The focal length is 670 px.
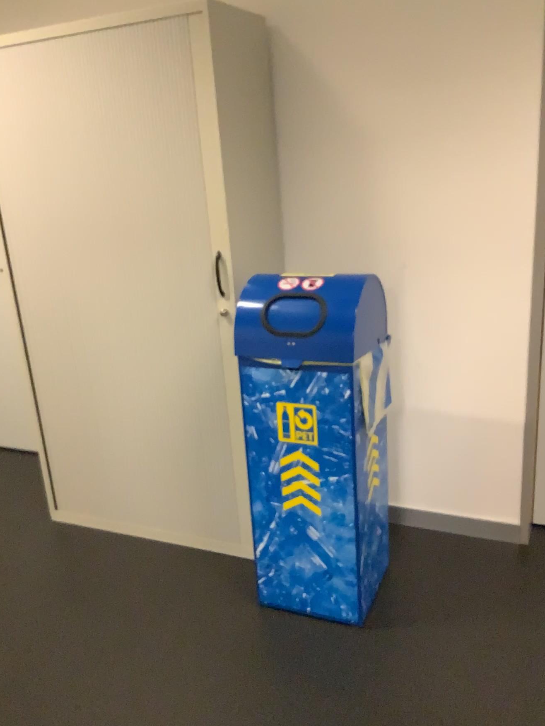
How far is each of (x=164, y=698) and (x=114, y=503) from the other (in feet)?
3.33

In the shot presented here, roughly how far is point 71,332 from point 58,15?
1282 mm

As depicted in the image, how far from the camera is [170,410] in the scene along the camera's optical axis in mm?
2468

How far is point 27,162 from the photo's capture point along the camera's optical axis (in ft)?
7.90

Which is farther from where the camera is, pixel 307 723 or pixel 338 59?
pixel 338 59

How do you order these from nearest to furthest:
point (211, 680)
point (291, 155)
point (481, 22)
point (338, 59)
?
point (211, 680) < point (481, 22) < point (338, 59) < point (291, 155)

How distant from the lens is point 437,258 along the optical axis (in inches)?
91.4

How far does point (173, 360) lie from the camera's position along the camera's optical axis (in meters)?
2.39

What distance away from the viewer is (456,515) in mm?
2591

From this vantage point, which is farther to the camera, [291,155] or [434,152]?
[291,155]

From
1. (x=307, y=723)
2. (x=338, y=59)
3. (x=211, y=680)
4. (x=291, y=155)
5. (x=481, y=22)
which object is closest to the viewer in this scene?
(x=307, y=723)

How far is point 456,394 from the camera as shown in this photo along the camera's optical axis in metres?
2.44

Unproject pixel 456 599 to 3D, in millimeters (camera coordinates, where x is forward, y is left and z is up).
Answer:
(2202, -609, -784)

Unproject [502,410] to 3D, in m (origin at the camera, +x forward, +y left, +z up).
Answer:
(2.40, -0.83, -0.17)

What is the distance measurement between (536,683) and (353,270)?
144cm

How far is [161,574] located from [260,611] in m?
0.44

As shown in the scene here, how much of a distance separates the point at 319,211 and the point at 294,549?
3.94 ft

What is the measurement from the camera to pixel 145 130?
2.16 metres

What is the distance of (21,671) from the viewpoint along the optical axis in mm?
2016

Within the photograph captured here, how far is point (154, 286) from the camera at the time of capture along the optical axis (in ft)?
7.65

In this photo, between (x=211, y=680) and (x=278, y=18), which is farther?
(x=278, y=18)

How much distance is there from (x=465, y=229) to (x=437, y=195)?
15 centimetres

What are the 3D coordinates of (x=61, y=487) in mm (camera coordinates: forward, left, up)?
(2855, 899, -533)
